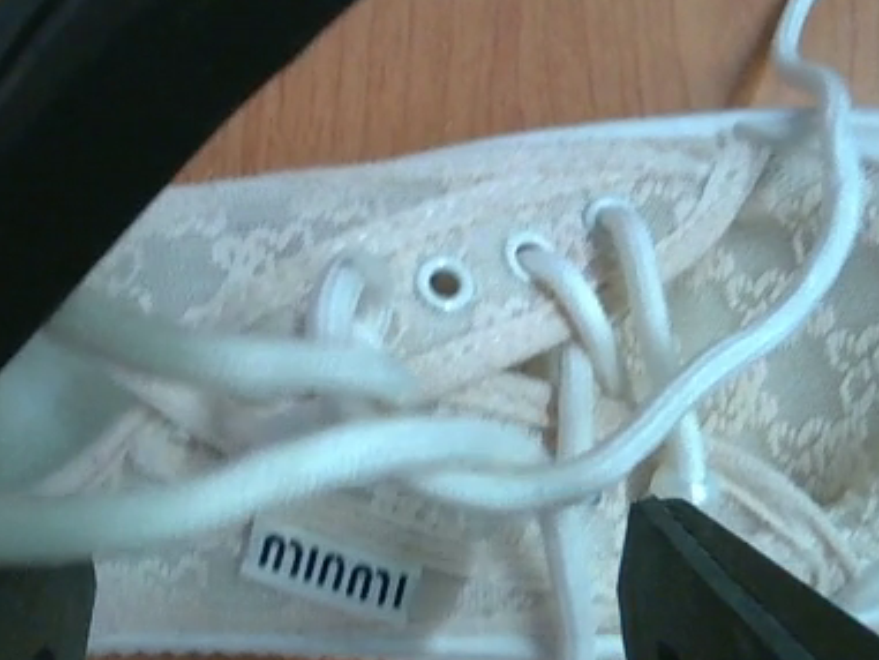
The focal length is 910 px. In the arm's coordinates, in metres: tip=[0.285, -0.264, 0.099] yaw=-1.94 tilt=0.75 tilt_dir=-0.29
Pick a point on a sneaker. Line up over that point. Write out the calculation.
Sneaker: at (464, 423)
Spot straight below the gripper: (376, 551)
Gap right in the picture ≈ 0.012 m
Gap up in the picture ≈ 0.015 m
Picture right, in the arm's axes = (cos(yaw), sin(yaw)) = (cos(-1.94), sin(-1.94)) = (-0.361, -0.933)
Picture up, in the arm's axes = (-sin(yaw), cos(yaw)) = (0.933, -0.361)
Move = gap right * picture right + gap up * picture up = 0.012 * (-0.361, -0.933) + 0.015 * (0.933, -0.361) = (0.010, -0.017) m
Target = tip + move = (0.285, -0.264) + (0.010, -0.017) = (0.295, -0.281) m
Length of the move = sqrt(0.010^2 + (-0.017)^2) = 0.01972 m
Lined up to begin with (within 0.02 m)? 0.01972 < 0.02, so yes
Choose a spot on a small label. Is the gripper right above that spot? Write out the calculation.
Small label: at (342, 575)
Spot straight below the gripper: (376, 551)
Gap right in the picture ≈ -0.005 m
Gap up in the picture ≈ -0.003 m
Picture right, in the arm's axes = (cos(yaw), sin(yaw)) = (cos(-1.94), sin(-1.94)) = (-0.361, -0.933)
Picture up, in the arm's axes = (-sin(yaw), cos(yaw)) = (0.933, -0.361)
Move = gap right * picture right + gap up * picture up = -0.005 * (-0.361, -0.933) + (-0.003) * (0.933, -0.361) = (-0.001, 0.006) m
Target = tip + move = (0.285, -0.264) + (-0.001, 0.006) = (0.284, -0.258) m
Length of the move = sqrt((-0.001)^2 + 0.006^2) = 0.006 m
Lined up (within 0.02 m)? 0.006 < 0.02, so yes
